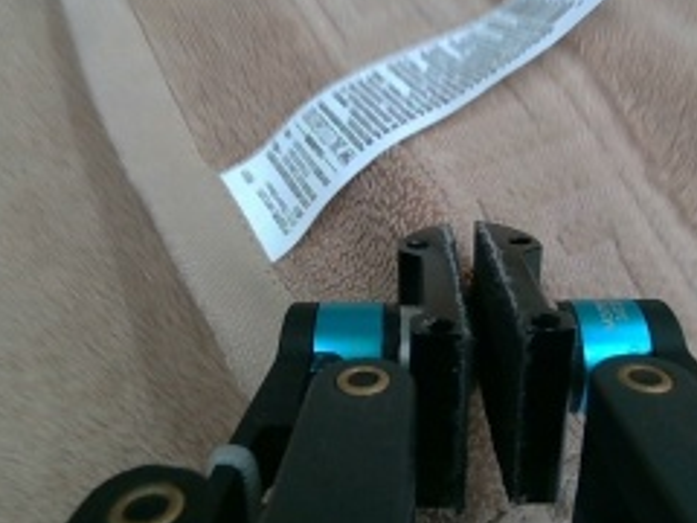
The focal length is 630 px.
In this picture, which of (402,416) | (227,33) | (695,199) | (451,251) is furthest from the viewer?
(227,33)

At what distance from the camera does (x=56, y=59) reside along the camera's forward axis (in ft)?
0.588

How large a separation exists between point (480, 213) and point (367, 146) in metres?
0.034

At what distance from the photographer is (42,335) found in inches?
5.64

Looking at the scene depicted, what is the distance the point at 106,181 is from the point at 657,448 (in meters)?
0.140

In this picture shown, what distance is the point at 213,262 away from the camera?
0.433 feet

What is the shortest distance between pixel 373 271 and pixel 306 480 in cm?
7.3

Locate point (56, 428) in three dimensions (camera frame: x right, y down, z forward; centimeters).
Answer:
(-5.9, 3.4, 13.3)

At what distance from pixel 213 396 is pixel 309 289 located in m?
0.028

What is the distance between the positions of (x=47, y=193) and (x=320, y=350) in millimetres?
108

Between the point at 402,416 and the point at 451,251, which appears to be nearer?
the point at 402,416

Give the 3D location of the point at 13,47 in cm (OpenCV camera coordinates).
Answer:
(-9.4, -6.0, 18.4)

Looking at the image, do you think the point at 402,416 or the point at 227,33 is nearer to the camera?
the point at 402,416

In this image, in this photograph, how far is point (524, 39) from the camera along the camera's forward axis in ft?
0.528

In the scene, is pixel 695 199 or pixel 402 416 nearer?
pixel 402 416

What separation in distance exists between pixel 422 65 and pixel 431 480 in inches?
4.45

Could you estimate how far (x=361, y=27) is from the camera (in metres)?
0.173

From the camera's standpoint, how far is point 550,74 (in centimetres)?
15.5

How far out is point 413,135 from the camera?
15.0 cm

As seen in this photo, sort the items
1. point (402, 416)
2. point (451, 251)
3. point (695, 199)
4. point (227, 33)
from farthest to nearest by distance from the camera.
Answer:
1. point (227, 33)
2. point (695, 199)
3. point (451, 251)
4. point (402, 416)

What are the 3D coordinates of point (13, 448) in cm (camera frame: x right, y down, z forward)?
(-6.7, 3.8, 13.3)

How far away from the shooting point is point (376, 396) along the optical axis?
6.7 cm

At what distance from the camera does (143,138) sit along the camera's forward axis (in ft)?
0.532
